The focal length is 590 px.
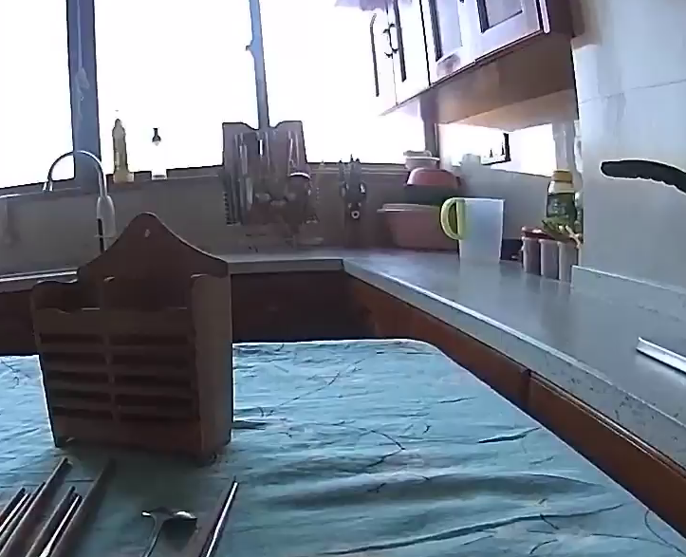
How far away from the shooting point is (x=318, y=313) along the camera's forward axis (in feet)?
4.848

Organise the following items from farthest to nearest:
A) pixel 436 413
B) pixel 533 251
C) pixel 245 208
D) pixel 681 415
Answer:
pixel 245 208 > pixel 533 251 > pixel 436 413 > pixel 681 415

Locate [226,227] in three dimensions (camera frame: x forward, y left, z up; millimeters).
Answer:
(1907, 378, 172)

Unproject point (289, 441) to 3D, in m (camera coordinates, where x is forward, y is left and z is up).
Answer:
(0.444, 0.040, -0.127)

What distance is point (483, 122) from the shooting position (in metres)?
1.873

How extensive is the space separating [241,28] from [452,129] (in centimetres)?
86.5

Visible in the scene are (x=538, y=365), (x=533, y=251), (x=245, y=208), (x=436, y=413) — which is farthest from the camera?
(x=245, y=208)

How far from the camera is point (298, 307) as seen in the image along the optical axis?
1.469m

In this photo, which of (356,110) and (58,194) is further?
(356,110)

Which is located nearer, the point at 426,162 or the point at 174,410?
the point at 174,410

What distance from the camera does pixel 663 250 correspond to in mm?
781

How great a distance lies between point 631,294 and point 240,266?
0.926 m

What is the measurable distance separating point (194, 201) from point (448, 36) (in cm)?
98.8

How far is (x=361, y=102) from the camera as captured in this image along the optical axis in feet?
7.092

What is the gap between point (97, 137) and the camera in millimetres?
2011

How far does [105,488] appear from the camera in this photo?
354 millimetres

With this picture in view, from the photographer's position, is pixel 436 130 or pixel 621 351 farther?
pixel 436 130

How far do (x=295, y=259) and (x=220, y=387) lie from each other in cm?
105.1

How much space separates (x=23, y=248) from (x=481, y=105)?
158.3 centimetres

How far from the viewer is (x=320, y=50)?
2175 millimetres

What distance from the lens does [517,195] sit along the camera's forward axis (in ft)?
5.495

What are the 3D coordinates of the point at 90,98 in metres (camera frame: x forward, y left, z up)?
(1.993, 0.896, 0.717)

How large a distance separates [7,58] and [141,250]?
2027 mm
